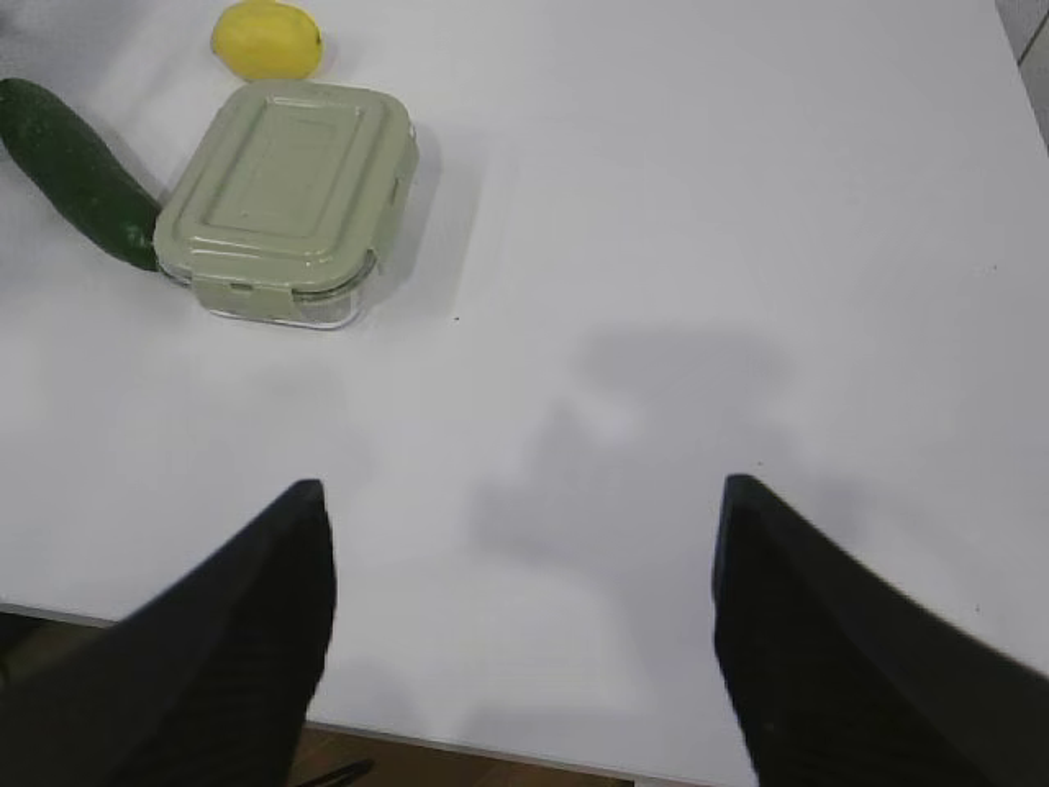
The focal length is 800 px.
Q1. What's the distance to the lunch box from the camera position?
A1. approximately 38.0 centimetres

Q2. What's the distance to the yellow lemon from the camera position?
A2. approximately 48.4 centimetres

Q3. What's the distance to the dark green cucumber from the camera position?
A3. approximately 41.0 centimetres

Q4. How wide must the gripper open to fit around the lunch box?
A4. approximately 10.9 centimetres

